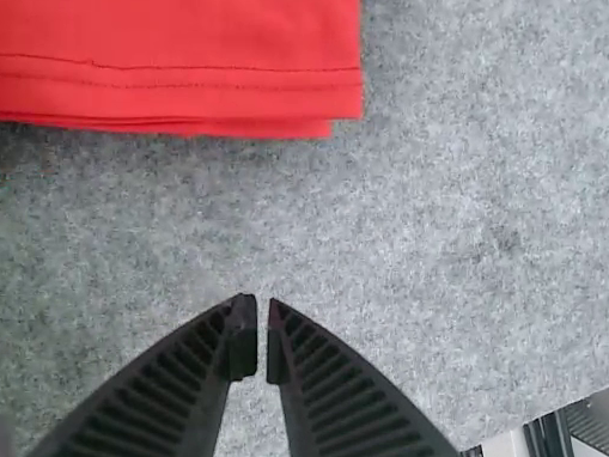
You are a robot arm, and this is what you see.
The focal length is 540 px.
Input: Could you estimate how far the spot at 397,65 is from the camera?
A. 11.8 cm
B. 24.3 cm
Output: B.
Input: Please tell me the depth of the spot at 486,217 as seen from the camera.
A. 26.9 cm
B. 14.0 cm
Output: A.
Input: How far does the spot at 128,121 sit from the spot at 323,29?
A. 2.0 cm
B. 3.9 cm
C. 7.8 cm
Output: C.
Input: Depth to the spot at 128,121, please.
A. 9.2 cm
B. 18.3 cm
Output: B.
Input: quick q: the spot at 323,29 under 40 cm from the cam?
A. Yes
B. No
Output: A.
Input: Which is nearer in depth, the spot at 461,208 or the spot at 218,110?
A. the spot at 218,110
B. the spot at 461,208
Output: A.
Input: Quick one: depth of the spot at 346,114?
A. 20.2 cm
B. 31.6 cm
Output: A.
